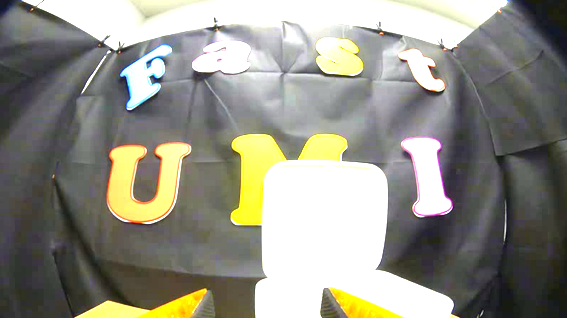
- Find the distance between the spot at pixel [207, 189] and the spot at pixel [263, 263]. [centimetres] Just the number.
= 38.2
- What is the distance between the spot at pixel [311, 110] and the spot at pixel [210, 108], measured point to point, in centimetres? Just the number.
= 31.1
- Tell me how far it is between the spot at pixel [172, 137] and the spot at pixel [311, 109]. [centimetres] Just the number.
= 43.6
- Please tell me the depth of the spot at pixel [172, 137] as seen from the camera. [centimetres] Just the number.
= 64.3
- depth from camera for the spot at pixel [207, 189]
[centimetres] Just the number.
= 60.1
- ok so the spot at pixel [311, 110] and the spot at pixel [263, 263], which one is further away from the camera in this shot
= spot at pixel [311, 110]
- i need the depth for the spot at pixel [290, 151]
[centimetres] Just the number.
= 65.0
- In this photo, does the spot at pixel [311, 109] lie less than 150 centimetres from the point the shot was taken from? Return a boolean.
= True
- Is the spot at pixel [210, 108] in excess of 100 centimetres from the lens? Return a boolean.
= False
